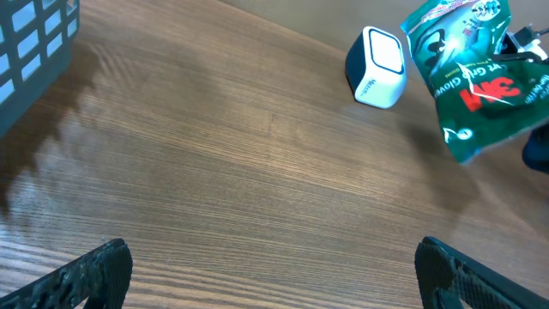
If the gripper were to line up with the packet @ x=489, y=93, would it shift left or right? right
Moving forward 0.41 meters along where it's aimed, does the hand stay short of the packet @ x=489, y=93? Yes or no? no
